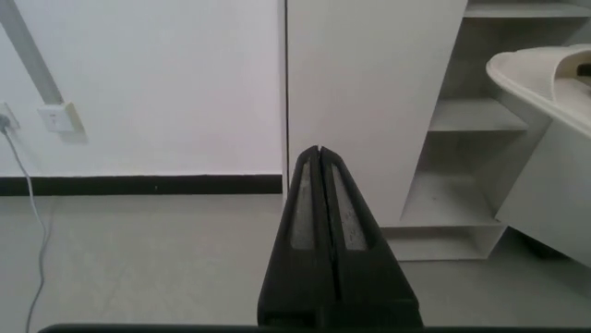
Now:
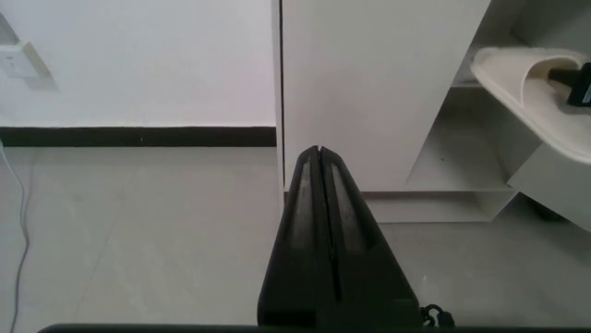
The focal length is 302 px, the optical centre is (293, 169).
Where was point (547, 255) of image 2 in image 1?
[546, 290]
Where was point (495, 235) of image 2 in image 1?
[493, 271]
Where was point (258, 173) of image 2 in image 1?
[264, 216]
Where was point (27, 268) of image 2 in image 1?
[39, 310]
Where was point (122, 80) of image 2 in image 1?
[145, 133]
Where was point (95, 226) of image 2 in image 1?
[109, 267]
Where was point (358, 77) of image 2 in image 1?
[352, 122]
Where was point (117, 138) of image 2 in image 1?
[134, 186]
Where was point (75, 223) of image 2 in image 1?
[89, 265]
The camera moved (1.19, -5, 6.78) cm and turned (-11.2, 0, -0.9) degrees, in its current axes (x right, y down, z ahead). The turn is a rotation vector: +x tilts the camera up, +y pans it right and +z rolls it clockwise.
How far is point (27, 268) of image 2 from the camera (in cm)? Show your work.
In image 1: (39, 310)
Lens distortion: small
Corrected for the turn = (39, 310) rotated by (11.2, 0, 0.9) degrees = (54, 240)
Parallax in y = 240 - 268 = -28 px
Pixels from centre = 240 - 169 = 71 px
Depth = (focal length · move down - pixels from centre · move ahead) / parallax = (302 · (-5) - 71 · 6.78) / (-28) = (-1510 - 481.38) / (-28) = -1991.38 / (-28) = 71.1 cm
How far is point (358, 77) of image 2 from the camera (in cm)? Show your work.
In image 1: (352, 122)
Lens distortion: small
Corrected for the turn = (352, 122) rotated by (11.2, 0, 0.9) degrees = (356, 60)
Parallax in y = 60 - 77 = -17 px
Pixels from centre = 60 - 169 = -109 px
Depth = (focal length · move down - pixels from centre · move ahead) / parallax = (302 · (-5) - (-109) · 6.78) / (-17) = (-1510 - (-739.02)) / (-17) = -770.98 / (-17) = 45.4 cm
